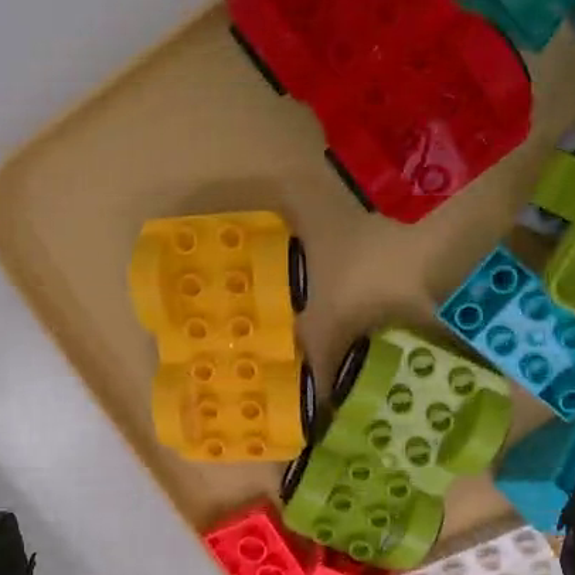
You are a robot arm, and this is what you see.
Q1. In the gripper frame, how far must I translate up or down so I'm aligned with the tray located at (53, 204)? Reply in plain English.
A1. 0.024 meters up.

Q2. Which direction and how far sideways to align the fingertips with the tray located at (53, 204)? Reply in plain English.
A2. Approximately 0.095 meters left.

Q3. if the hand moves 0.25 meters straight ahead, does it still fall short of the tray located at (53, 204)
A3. nope

